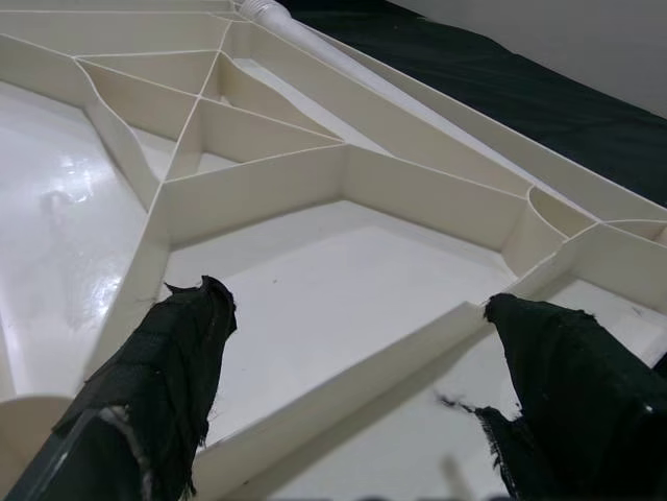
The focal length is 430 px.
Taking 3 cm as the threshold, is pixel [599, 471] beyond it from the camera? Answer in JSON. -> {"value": true}
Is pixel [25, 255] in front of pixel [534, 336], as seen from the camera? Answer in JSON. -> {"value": false}
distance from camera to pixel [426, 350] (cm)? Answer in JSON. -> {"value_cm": 16.3}
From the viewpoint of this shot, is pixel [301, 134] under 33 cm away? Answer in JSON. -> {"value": true}
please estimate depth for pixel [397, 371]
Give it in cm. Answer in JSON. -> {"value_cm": 15.6}
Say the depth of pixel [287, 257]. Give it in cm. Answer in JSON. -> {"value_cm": 20.6}
